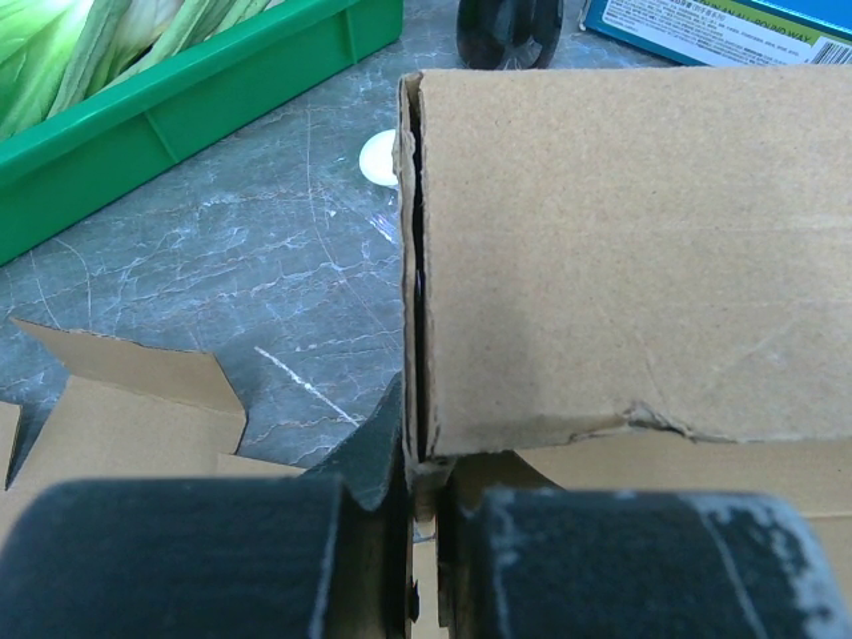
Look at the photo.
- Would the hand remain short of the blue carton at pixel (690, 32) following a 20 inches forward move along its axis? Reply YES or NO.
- NO
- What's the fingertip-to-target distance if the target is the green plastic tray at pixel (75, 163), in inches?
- 9 inches
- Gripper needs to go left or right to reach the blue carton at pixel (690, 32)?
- right
